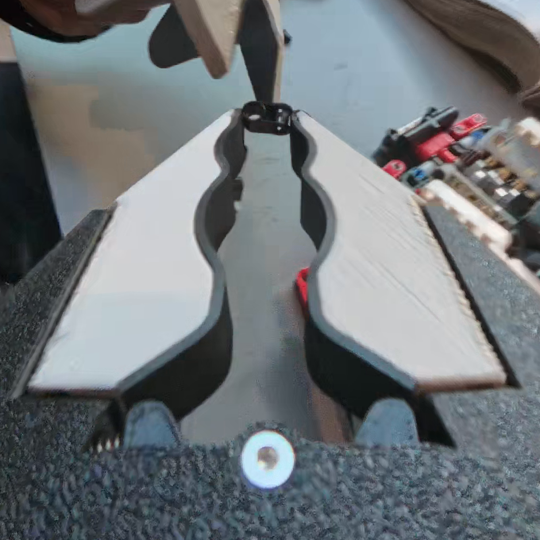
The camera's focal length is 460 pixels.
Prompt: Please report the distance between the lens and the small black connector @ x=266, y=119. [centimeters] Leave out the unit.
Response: 13.7

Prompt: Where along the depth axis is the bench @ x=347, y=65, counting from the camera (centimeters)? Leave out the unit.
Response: 27.6

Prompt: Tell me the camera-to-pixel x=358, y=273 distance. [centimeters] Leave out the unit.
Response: 8.2

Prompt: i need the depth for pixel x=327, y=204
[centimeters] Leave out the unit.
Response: 9.7

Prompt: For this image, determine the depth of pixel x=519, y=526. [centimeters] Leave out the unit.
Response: 5.4

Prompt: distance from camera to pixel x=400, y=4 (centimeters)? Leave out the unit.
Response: 31.1

